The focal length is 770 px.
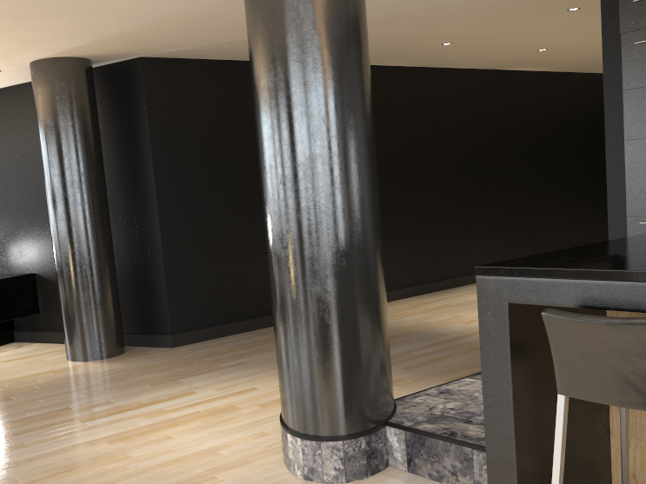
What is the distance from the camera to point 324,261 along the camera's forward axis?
3.50m

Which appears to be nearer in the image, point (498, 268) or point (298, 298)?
point (498, 268)

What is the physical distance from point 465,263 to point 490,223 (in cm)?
72

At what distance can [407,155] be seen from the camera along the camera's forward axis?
9.31m

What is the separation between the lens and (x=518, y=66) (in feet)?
33.8

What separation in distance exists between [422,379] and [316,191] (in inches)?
92.8

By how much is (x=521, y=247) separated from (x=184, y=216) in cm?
526

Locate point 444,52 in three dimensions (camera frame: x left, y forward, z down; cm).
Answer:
(-132, 861, -205)

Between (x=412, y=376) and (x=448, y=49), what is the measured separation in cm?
425

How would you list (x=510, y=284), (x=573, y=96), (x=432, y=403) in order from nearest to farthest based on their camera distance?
(x=510, y=284) → (x=432, y=403) → (x=573, y=96)

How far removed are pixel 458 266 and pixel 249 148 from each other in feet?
11.3

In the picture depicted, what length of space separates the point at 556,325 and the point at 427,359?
12.3ft

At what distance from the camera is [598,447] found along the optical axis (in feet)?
9.59

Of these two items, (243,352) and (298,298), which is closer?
(298,298)

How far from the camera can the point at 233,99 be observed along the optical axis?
773 centimetres

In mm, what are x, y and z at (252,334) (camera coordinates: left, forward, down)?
(709, 7665, 929)

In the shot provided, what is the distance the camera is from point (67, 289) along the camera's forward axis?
6897 millimetres

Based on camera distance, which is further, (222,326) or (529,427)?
(222,326)

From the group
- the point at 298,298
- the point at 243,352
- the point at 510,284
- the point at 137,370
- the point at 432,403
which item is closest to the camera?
the point at 510,284

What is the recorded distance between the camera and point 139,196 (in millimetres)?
7272

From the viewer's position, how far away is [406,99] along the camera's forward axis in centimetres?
930

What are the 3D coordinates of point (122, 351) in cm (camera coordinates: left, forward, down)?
(190, 713, 104)

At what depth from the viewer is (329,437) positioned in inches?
140
